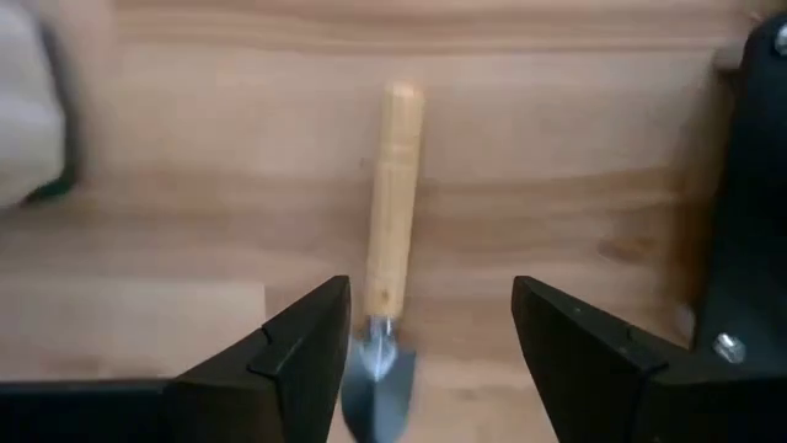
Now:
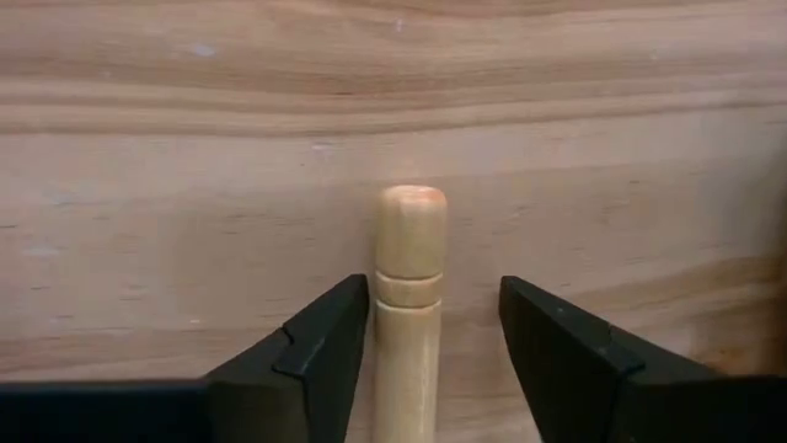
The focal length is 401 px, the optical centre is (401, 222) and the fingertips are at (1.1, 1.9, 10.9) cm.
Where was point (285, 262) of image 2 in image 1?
[323, 135]
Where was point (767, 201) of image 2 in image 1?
[678, 126]
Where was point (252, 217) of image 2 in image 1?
[305, 105]
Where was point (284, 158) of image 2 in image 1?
[328, 68]
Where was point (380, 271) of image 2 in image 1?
[380, 139]
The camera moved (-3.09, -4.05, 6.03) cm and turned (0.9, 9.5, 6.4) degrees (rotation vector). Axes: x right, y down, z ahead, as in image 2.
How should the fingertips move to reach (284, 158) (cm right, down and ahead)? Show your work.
Same point in image 1: (328, 68)
Lens distortion: small
Corrected for the turn = (328, 68) rotated by (-0.9, -9.5, -6.4) degrees = (240, 81)
Parallax in y = 81 - 158 = -77 px
Pixels from centre = 81 - 222 = -141 px
Depth = (focal length × move down - pixels from centre × move ahead) / parallax = (401 × (-4.05) - (-141) × 6.03) / (-77) = (-1624.05 - (-850.23)) / (-77) = -773.82 / (-77) = 10.0 cm
Right of the camera = (x - centre x) × depth / focal length = (284 - 401) × 10.0 / 401 = -2.9 cm
Down from the camera = (y - centre y) × depth / focal length = (158 - 222) × 10.0 / 401 = -1.6 cm
From the fingertips = (right, down, depth) - fingertips = (-2.9, -1.6, 10.0) - (1.1, 1.9, 10.9) = (-4.0, -3.5, -0.9) cm
Between the fingers? no
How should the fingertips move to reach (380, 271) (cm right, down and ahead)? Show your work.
Same point in image 1: (380, 139)
Lens distortion: small
Corrected for the turn = (380, 139) rotated by (-0.9, -9.5, -6.4) degrees = (303, 150)
Parallax in y = 150 - 271 = -121 px
Pixels from centre = 150 - 222 = -72 px
Depth = (focal length × move down - pixels from centre × move ahead) / parallax = (401 × (-4.05) - (-72) × 6.03) / (-121) = (-1624.05 - (-434.16)) / (-121) = -1189.89 / (-121) = 9.8 cm
Right of the camera = (x - centre x) × depth / focal length = (380 - 401) × 9.8 / 401 = -0.5 cm
Down from the camera = (y - centre y) × depth / focal length = (271 - 222) × 9.8 / 401 = 1.2 cm
From the fingertips = (right, down, depth) - fingertips = (-0.5, 1.2, 9.8) - (1.1, 1.9, 10.9) = (-1.6, -0.7, -1.1) cm
Between the fingers? yes
